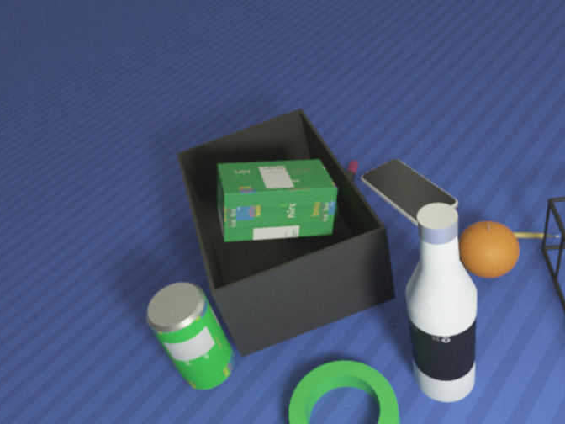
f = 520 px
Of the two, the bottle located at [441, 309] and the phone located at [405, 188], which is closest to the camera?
the bottle

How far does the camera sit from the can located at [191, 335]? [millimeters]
540 mm

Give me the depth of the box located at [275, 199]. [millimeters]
582 mm

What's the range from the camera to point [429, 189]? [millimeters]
764 mm

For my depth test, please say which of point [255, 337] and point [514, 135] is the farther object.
point [514, 135]

